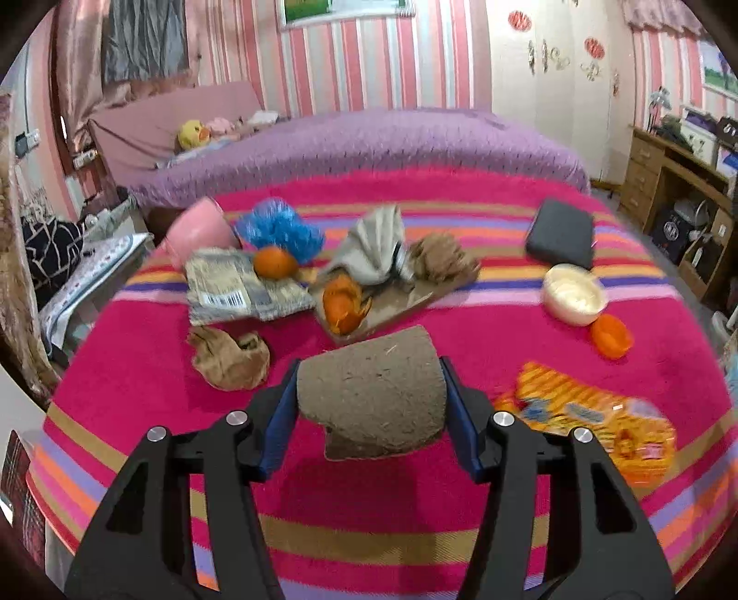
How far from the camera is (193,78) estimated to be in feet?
4.655

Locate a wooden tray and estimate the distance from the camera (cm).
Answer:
[415, 300], 21.7 cm

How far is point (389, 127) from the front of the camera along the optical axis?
3.559ft

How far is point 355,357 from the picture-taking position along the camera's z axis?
0.104 metres

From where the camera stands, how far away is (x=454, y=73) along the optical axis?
202.0cm

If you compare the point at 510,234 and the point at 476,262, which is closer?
the point at 476,262

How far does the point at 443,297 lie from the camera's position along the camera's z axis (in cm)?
22.7

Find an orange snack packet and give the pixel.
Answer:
(595, 425)

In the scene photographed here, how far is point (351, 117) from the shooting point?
1653 mm

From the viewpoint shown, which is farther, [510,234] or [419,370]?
[510,234]

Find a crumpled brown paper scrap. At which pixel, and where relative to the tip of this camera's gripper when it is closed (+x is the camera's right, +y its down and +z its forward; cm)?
(231, 360), offset (-8.4, 0.6, 2.6)

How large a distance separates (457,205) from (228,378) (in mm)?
316

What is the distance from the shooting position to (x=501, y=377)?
0.163m

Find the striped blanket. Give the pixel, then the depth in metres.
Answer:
(369, 508), 0.113 metres

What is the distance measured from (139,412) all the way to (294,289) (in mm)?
168

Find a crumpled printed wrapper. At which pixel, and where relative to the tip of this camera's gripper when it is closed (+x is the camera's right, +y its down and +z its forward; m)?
(240,291), offset (-0.097, -0.037, 0.071)

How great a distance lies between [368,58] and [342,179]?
2623 millimetres

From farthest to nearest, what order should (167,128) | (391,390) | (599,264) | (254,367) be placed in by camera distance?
1. (167,128)
2. (599,264)
3. (254,367)
4. (391,390)

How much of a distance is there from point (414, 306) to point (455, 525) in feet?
0.499

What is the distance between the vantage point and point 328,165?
0.902 meters

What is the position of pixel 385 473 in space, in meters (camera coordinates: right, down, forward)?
(0.009, 0.093, 0.127)

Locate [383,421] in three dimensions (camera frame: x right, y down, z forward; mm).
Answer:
(5, 45, 94)
